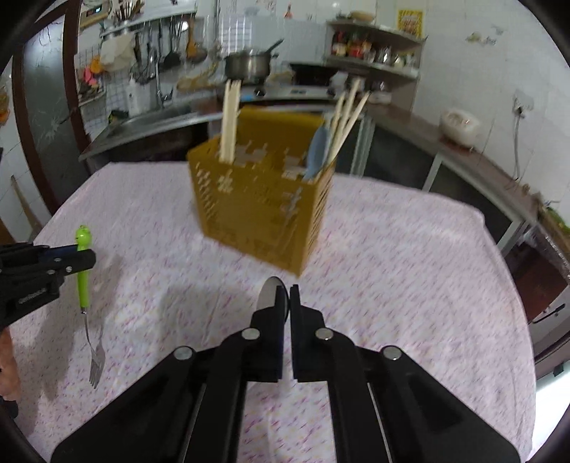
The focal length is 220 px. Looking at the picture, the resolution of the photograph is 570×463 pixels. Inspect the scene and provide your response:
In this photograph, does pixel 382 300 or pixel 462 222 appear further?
pixel 462 222

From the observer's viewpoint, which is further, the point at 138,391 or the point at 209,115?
the point at 209,115

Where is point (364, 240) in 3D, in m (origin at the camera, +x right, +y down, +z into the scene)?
(0.116, 0.010, 0.312)

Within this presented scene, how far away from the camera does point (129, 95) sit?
0.856 meters

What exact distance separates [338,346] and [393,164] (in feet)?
4.282

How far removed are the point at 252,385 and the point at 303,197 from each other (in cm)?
18.2

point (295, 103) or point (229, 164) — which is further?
point (295, 103)

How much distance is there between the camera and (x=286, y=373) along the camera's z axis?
0.179m

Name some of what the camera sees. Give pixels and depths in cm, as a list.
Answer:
- yellow slotted utensil holder (259, 217): 23.0 cm
- metal spoon (268, 294): 11.3 cm
- floral cloth (409, 270): 27.5 cm
- light blue spoon (317, 152): 22.1 cm

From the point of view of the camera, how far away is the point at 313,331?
0.278 feet

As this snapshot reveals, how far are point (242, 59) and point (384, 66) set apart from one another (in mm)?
987

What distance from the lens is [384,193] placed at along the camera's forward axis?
40.4cm

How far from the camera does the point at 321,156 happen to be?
0.218 meters

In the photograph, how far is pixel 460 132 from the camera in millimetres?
793

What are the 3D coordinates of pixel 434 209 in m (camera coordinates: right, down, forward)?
(0.313, -0.050, 0.383)

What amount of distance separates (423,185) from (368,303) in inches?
40.06

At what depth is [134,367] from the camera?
159 mm

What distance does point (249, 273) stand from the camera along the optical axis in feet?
0.858
